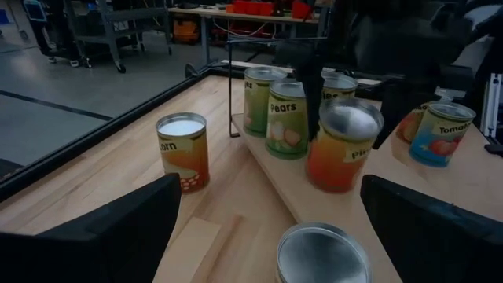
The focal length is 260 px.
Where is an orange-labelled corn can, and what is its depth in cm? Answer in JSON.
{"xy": [181, 126], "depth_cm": 34.3}
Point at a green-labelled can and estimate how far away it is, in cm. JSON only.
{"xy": [261, 75], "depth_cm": 38.7}
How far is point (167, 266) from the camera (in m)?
0.28
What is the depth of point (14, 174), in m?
0.36
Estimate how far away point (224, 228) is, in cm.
32.5
